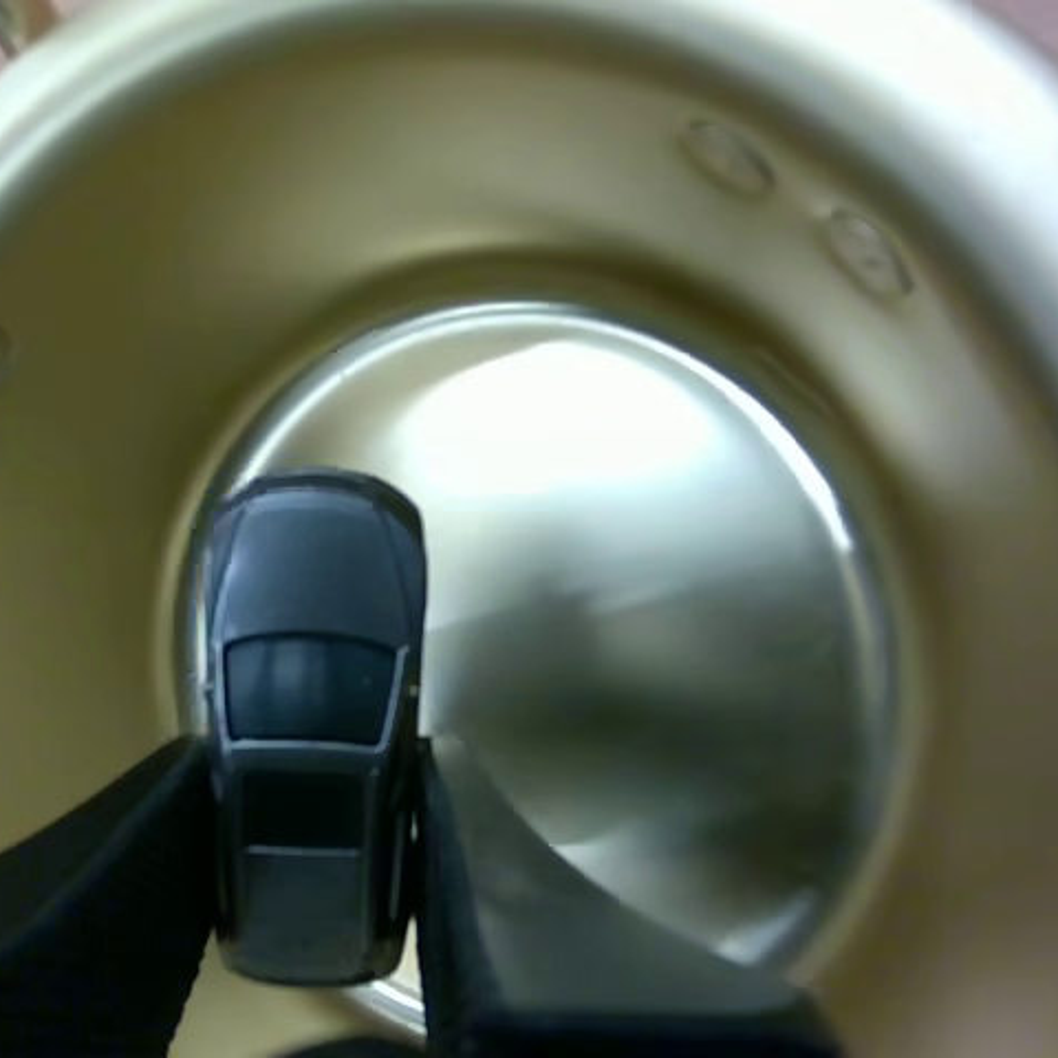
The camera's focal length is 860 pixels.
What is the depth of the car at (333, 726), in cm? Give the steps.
True size ≈ 2.4 cm
Edge pixels: (210, 726), (417, 726)
Apparent size = 417 − 210 = 207 px
Distance = focal length × true size ÷ apparent size = 860 × 2.4 ÷ 207 = 10.0 cm
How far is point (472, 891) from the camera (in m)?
0.073
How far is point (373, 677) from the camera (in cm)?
9.8
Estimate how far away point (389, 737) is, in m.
0.099
